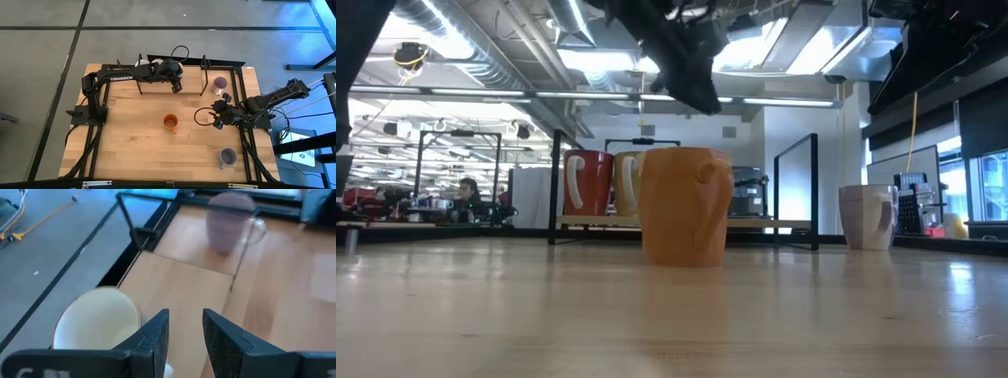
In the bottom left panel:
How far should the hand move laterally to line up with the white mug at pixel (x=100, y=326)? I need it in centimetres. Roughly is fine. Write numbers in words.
Left: eight centimetres.
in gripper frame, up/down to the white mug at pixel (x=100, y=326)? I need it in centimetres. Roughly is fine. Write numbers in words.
Down: four centimetres.
